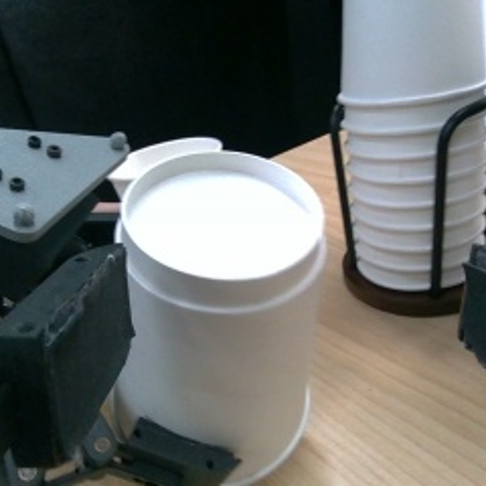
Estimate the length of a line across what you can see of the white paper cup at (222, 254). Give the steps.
True size ≈ 10.5 cm
Edge pixels: (216, 444), (226, 152)
Size in the image = √((226 - 216)² + (444 - 152)²) = 292 px
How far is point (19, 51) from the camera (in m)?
1.018
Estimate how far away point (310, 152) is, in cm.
61.8
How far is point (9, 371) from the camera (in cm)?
6.3
